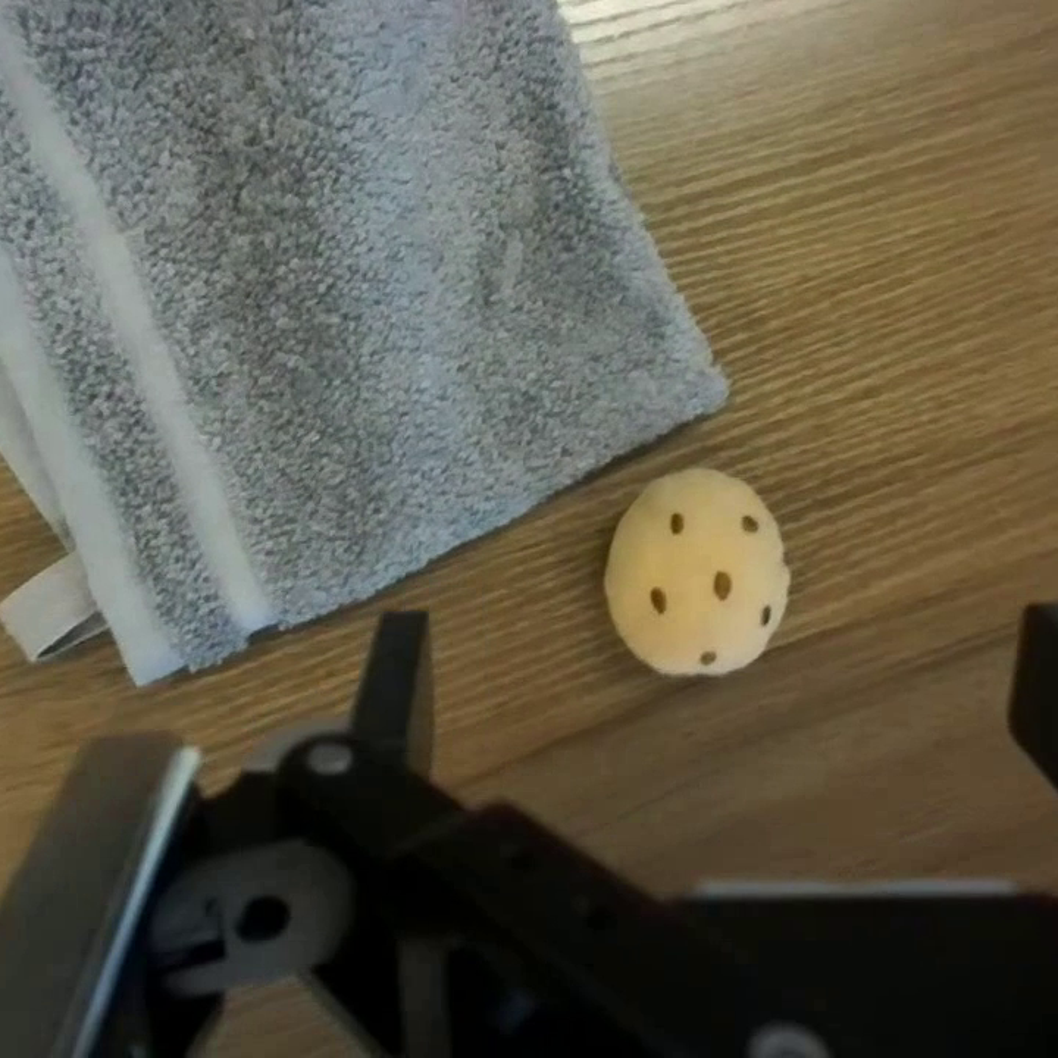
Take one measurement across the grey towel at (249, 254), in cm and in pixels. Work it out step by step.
Real size ≈ 16.2 cm
Opposite edges: (4, 365), (589, 102)
Size in pixels = √((589 − 4)² + (365 − 102)²) = 641 px
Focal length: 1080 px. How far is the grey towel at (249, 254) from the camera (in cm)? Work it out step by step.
Depth = focal length × real size ÷ size in pixels = 1080 × 16.2 ÷ 641 = 27.3 cm
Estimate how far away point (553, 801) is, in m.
0.311
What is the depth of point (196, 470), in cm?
27.4
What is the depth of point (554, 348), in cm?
28.7
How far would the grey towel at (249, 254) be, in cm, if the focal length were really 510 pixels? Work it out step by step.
Depth = focal length × real size ÷ size in pixels = 510 × 16.2 ÷ 641 = 12.9 cm
